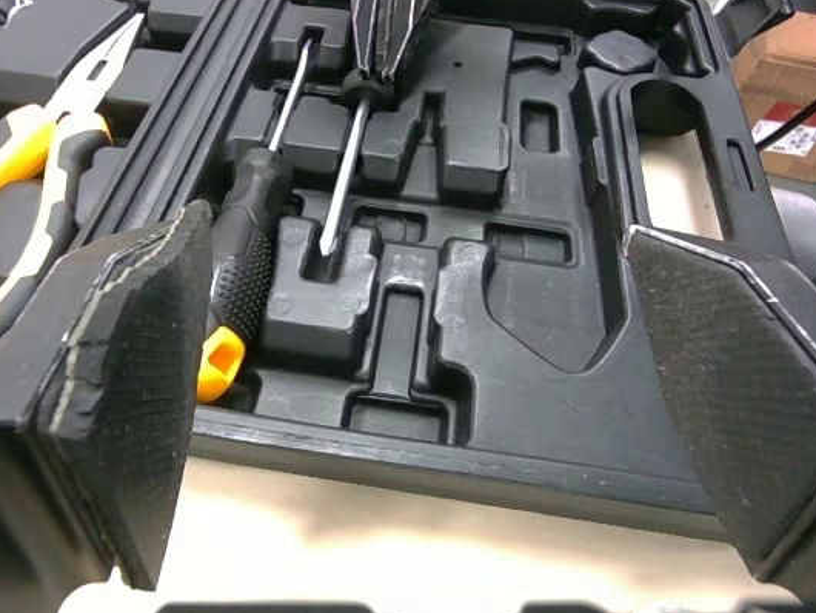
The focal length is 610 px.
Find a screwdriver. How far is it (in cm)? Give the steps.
Pixel: (244, 231)
Edge pixels: (219, 214), (277, 226)
Span in the image = sqrt((277 - 219)^2 + (226 - 214)^2) = 59 px
Physical span: about 1.8 cm
Depth = focal length * physical span / span in the image = 610 * 1.8 / 59 = 18.6 cm
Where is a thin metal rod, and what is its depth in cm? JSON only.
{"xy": [328, 239], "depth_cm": 18.6}
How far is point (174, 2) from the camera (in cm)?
24.1
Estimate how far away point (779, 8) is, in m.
0.215
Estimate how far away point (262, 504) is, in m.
0.155
